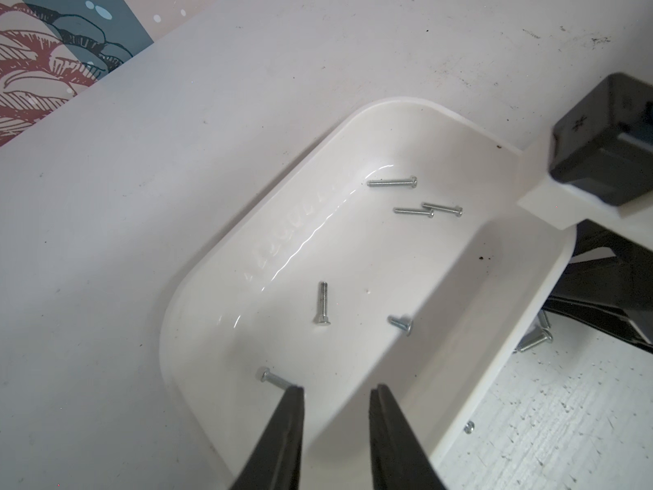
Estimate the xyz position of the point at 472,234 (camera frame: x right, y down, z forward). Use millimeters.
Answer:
(124, -8, 227)

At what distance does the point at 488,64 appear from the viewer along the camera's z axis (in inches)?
11.52

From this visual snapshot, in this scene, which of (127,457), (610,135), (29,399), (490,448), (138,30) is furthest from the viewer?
(138,30)

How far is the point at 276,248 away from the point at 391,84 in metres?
0.217

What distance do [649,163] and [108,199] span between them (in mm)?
399

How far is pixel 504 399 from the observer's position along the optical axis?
0.187 metres

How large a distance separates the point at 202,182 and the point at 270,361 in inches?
7.28

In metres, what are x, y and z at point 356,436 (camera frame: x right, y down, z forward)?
(0.021, 0.123, 0.190)

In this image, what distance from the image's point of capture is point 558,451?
0.173 m

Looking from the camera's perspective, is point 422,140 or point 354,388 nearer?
point 354,388

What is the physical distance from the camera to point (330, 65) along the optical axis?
0.325 m

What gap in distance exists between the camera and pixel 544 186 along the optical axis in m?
0.106

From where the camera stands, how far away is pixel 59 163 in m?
0.330

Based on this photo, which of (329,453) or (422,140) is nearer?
(329,453)

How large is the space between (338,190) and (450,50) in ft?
0.713

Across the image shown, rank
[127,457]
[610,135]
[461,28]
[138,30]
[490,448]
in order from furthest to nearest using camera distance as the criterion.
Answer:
1. [138,30]
2. [461,28]
3. [127,457]
4. [490,448]
5. [610,135]

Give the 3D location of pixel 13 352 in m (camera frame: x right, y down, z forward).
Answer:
(-0.275, 0.089, 0.255)

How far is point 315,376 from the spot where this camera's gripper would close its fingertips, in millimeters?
120

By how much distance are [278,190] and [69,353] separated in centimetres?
22.7

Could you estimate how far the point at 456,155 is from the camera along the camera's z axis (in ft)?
0.699

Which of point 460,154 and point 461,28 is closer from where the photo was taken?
point 460,154

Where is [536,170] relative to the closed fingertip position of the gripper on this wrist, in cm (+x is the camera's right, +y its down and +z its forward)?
(8.5, -7.8, 1.6)

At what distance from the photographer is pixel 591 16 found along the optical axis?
0.297 meters

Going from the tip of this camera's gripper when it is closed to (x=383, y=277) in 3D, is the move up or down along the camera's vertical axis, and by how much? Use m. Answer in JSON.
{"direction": "up", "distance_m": 0.024}

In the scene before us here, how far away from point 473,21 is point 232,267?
381mm

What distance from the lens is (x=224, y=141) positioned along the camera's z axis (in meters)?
0.306

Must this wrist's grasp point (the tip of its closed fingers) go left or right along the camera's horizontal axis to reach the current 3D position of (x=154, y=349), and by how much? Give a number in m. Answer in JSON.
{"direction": "left", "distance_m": 0.146}
